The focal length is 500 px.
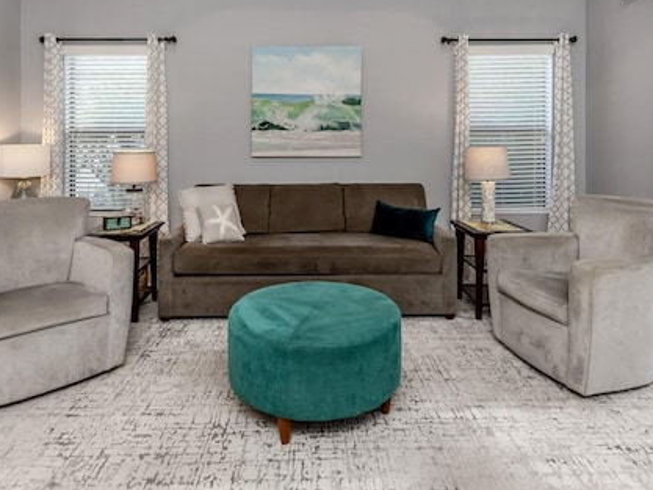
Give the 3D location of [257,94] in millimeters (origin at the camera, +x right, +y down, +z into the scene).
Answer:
(-633, -1403, 4568)

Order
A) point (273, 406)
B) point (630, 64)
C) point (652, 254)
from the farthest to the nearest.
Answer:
1. point (630, 64)
2. point (652, 254)
3. point (273, 406)

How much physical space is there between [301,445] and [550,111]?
384cm

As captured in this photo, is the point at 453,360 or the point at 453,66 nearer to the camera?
the point at 453,360

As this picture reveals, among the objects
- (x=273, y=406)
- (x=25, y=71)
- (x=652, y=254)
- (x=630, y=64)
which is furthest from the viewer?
(x=25, y=71)

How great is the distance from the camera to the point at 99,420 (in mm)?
2481

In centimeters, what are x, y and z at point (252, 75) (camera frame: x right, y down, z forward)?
(-68, -157, 455)

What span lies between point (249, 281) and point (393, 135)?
1972 mm

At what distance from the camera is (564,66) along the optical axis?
14.4ft

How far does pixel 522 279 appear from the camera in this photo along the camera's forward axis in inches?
119

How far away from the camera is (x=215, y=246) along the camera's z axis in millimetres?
3775

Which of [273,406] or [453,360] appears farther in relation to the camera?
[453,360]

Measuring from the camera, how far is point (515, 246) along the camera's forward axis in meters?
3.21

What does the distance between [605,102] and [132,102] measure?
14.0 feet

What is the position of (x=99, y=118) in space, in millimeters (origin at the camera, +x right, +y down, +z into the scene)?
(-2105, -1191, 4653)

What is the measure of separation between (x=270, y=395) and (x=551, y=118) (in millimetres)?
3775

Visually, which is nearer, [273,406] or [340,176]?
[273,406]

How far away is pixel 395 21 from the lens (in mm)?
4479

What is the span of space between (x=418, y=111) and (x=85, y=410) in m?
3.54

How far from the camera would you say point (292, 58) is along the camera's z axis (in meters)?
4.51

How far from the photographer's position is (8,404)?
2.63 meters

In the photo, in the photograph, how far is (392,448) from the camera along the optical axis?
220 centimetres

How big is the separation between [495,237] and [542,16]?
2.57 metres
